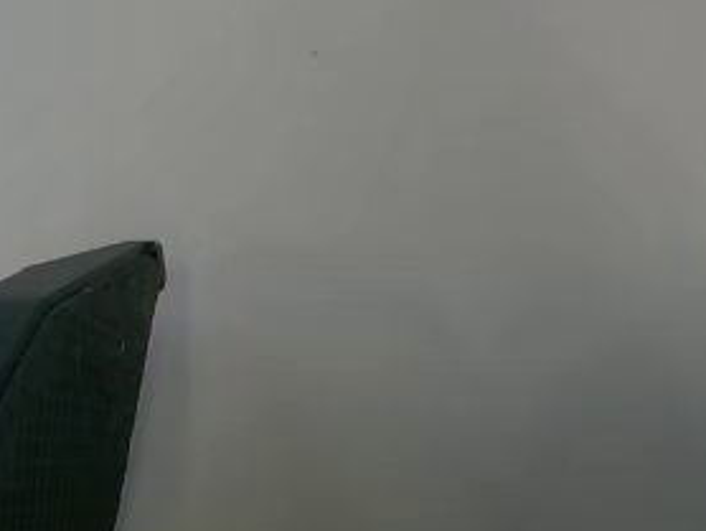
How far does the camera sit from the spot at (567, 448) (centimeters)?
9.6 centimeters.
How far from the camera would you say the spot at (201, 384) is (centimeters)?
10.2 centimeters.
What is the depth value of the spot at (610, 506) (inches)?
3.7 inches.
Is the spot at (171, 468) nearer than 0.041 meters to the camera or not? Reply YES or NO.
NO.
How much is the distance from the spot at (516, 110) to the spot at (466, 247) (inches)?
0.9 inches.
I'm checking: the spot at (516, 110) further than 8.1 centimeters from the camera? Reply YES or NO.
YES.
